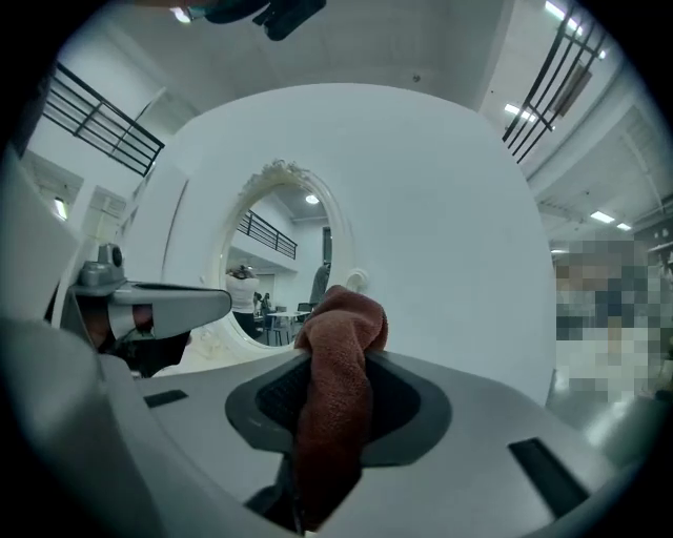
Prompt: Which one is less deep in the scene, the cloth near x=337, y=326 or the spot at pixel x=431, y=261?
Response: the cloth near x=337, y=326

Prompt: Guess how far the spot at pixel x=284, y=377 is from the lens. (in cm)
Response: about 6.8 cm

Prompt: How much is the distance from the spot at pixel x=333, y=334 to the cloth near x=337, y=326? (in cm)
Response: about 0.6 cm

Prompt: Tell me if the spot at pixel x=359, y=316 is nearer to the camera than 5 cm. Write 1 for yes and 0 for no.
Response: 0

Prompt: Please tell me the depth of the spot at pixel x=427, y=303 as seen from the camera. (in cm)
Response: about 38.8 cm

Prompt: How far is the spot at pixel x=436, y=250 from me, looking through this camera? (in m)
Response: about 0.404 m

